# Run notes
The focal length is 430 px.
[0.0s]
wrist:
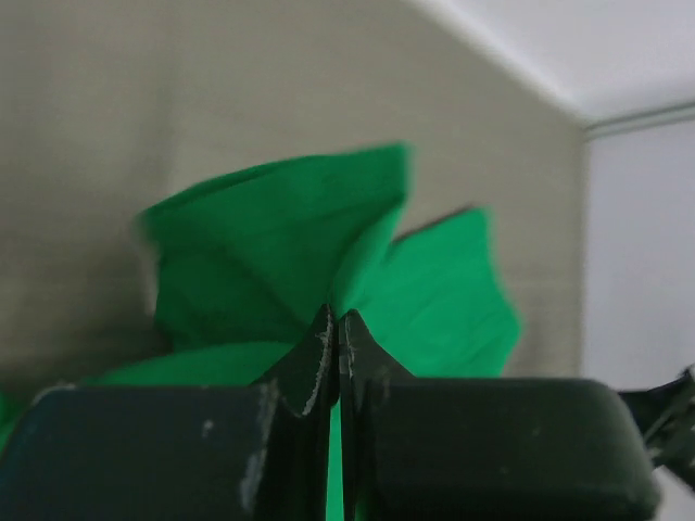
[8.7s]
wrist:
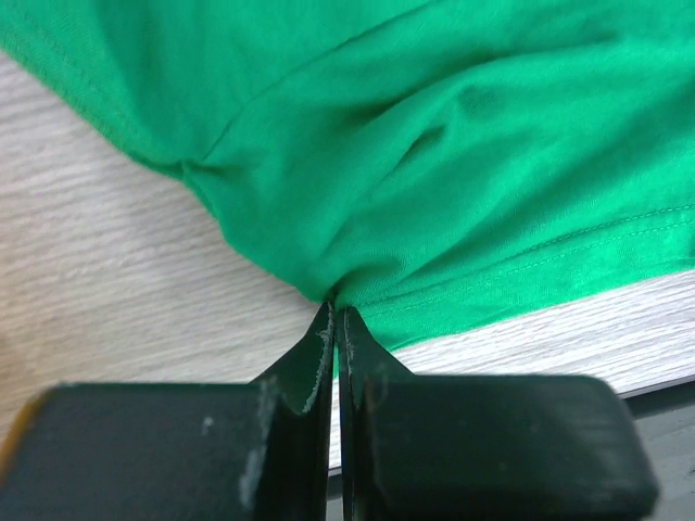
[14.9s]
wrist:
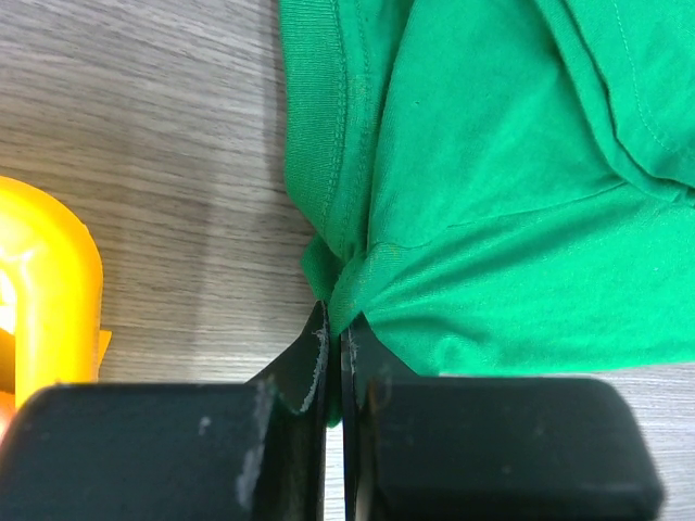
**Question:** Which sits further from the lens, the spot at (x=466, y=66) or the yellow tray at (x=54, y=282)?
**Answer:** The spot at (x=466, y=66).

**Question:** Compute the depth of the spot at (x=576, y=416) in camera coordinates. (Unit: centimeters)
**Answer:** Approximately 3.3 cm.

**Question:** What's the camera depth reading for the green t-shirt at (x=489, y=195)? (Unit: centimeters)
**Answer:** Approximately 16.7 cm.

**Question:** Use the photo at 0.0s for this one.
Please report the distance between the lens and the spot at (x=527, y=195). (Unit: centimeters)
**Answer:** Approximately 58.0 cm.

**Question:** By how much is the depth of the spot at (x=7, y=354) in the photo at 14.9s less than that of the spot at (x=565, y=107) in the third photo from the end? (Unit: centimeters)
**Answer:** 54.8 cm.

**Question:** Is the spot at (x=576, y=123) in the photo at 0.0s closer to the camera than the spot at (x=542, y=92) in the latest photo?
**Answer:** No.

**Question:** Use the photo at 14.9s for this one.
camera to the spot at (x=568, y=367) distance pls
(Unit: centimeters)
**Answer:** Approximately 20.5 cm.

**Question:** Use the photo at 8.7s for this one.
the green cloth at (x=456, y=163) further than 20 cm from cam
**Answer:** No.

